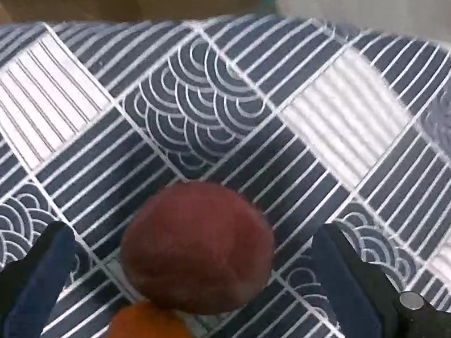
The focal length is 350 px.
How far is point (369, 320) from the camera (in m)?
0.07
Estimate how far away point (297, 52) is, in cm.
22.5
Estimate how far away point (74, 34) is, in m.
0.23
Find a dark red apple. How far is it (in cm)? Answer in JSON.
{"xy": [197, 249], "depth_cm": 14.4}
